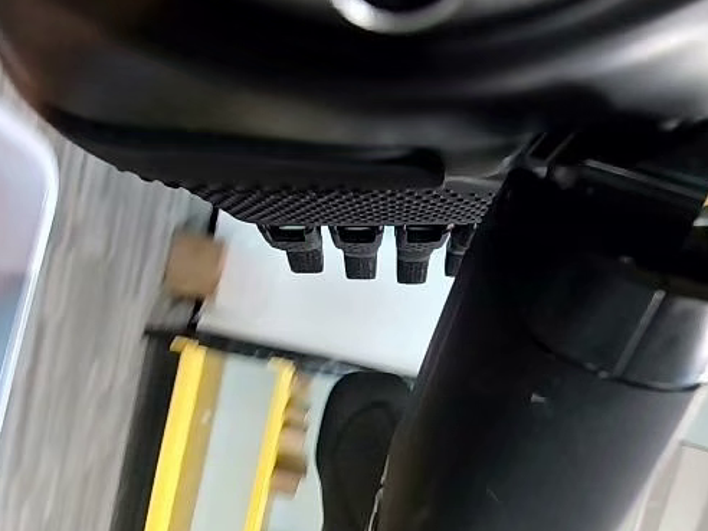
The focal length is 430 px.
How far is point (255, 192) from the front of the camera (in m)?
0.10

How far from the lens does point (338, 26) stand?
4.7cm

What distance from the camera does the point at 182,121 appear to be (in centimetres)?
6.2

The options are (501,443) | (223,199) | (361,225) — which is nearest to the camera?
(501,443)

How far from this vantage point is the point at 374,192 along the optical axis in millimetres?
78

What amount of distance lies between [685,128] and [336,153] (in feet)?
0.14

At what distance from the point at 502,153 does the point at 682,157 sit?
0.073 feet

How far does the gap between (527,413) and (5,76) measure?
1191mm

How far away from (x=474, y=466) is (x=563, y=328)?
2.9 cm

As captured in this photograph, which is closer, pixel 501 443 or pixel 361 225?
pixel 501 443

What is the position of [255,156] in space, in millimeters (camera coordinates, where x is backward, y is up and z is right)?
(-66, 15, -14)

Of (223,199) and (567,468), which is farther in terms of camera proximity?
(223,199)

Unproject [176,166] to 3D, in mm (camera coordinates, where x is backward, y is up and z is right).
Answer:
(-74, 16, -28)

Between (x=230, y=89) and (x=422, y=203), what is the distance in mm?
52

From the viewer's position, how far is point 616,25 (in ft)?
0.14

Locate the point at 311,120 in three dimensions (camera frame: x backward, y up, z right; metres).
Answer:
(-0.058, 0.018, -0.005)

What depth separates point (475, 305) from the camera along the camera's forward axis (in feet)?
0.23

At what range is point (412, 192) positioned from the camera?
85mm

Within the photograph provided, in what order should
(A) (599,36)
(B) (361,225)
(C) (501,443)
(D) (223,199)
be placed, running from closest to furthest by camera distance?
1. (A) (599,36)
2. (C) (501,443)
3. (D) (223,199)
4. (B) (361,225)

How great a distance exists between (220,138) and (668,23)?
54 millimetres

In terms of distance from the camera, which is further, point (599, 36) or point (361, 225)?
point (361, 225)

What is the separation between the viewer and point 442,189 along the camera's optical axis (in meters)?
0.08

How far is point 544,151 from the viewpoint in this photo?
0.06m
